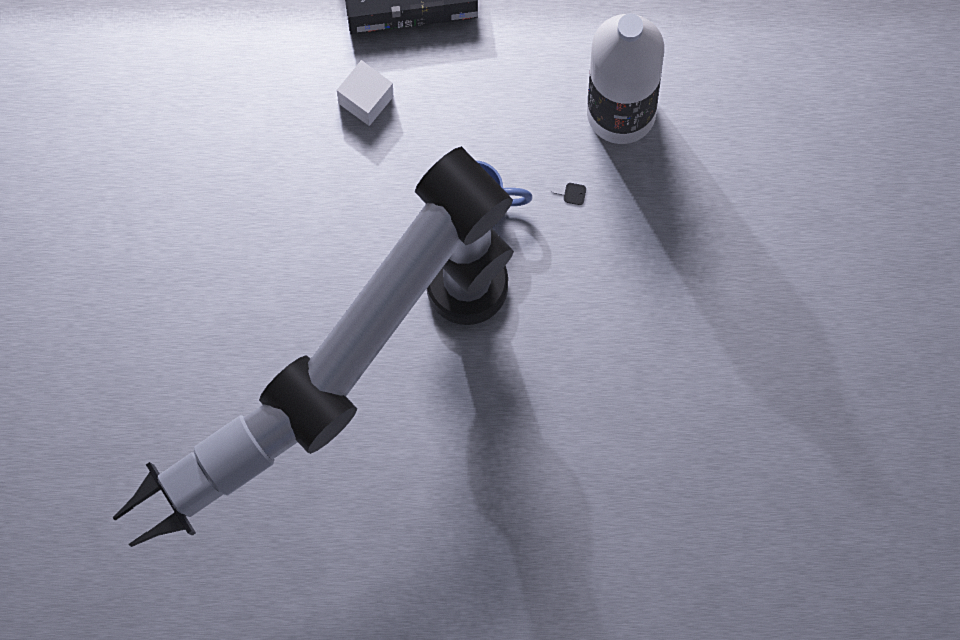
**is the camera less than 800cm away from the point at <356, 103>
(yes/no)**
yes

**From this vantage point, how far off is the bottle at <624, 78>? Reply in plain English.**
Close to 468cm.

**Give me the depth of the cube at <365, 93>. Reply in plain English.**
Its depth is about 488cm.

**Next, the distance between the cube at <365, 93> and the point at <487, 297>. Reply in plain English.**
About 30cm.

